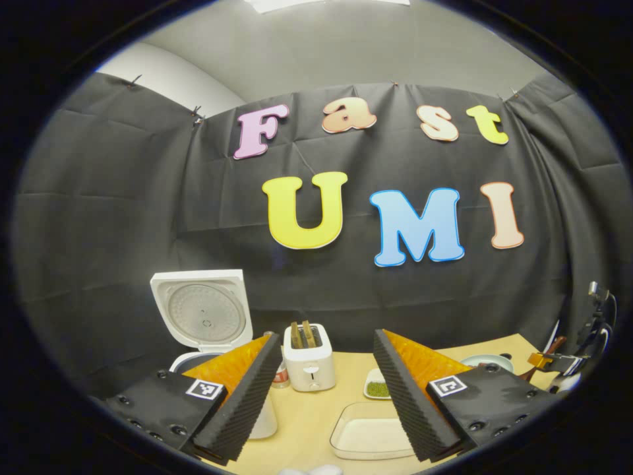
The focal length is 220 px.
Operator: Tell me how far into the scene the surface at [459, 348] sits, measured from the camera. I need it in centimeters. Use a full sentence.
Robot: The distance from the camera to the surface at [459, 348] is 59.5 cm.
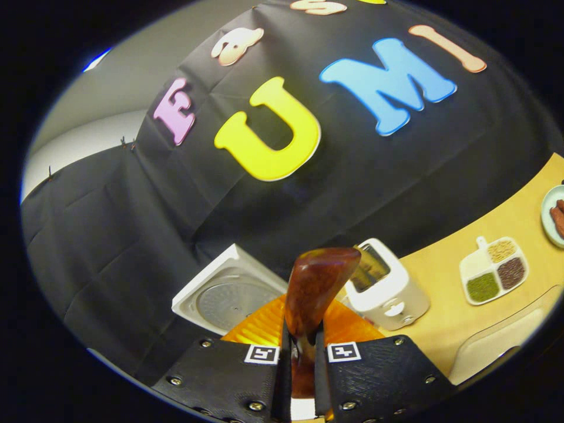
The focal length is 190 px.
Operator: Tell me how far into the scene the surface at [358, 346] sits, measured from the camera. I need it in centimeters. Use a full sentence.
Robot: The distance from the camera to the surface at [358, 346] is 5.8 cm.
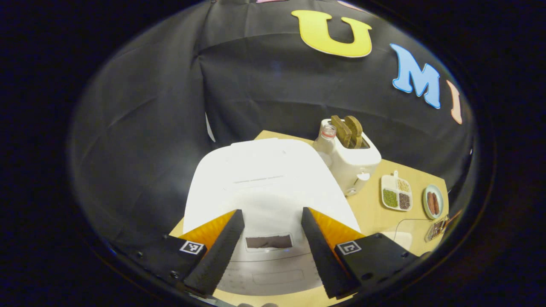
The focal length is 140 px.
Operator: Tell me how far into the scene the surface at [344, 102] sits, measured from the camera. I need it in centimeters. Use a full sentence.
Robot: The distance from the camera to the surface at [344, 102] is 49.6 cm.
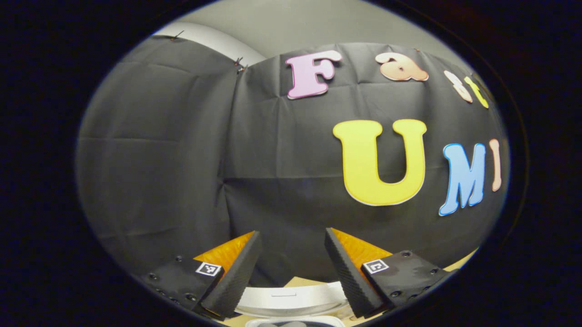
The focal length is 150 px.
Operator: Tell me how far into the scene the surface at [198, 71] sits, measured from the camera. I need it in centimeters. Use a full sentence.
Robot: The distance from the camera to the surface at [198, 71] is 51.9 cm.
